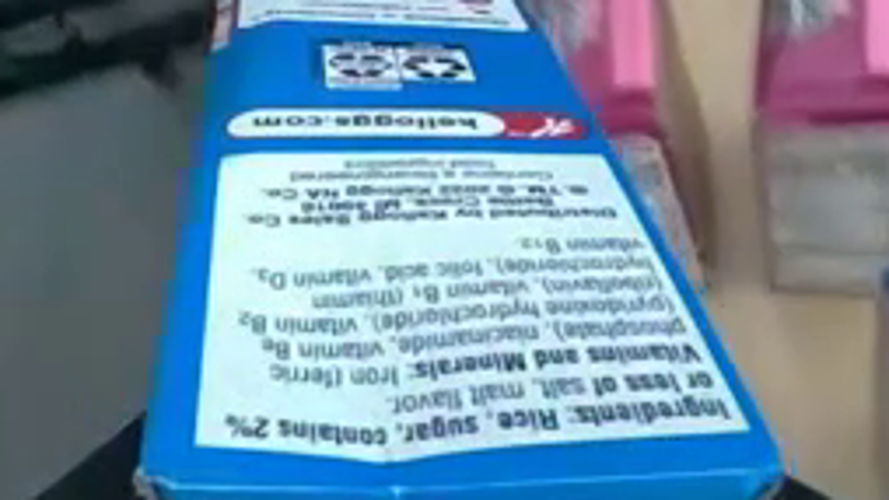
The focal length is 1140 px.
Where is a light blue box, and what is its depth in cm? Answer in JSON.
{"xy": [463, 309], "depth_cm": 8.7}
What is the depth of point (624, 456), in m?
0.07
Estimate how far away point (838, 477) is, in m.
0.38
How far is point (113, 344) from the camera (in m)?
1.67
